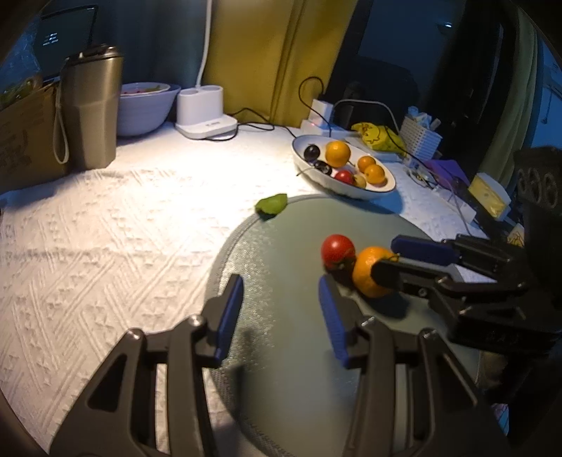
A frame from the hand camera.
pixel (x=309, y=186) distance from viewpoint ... 28.5 cm.
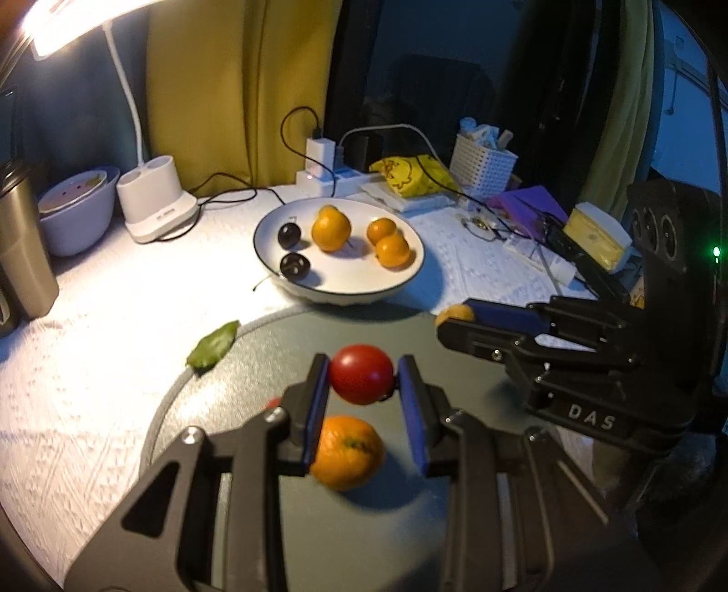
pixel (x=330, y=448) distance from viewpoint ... 12.4 cm.
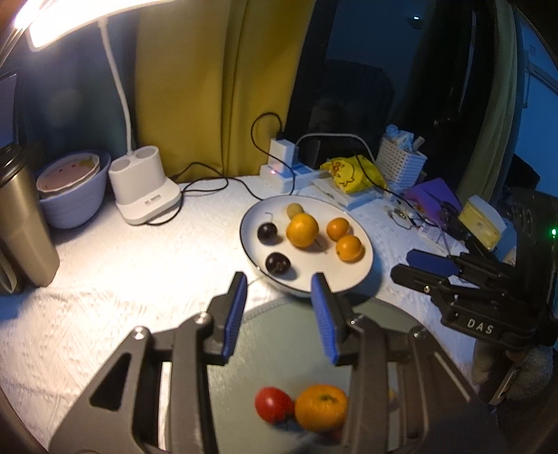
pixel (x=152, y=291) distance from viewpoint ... 19.6 cm.
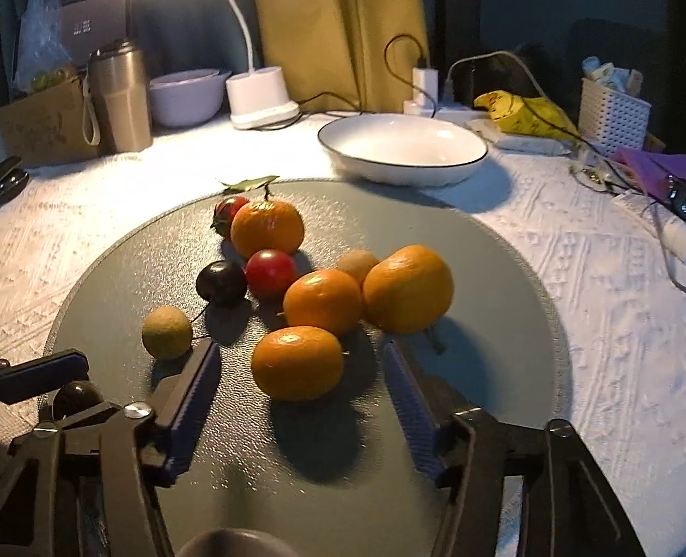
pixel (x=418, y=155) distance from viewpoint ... 33.7 cm.
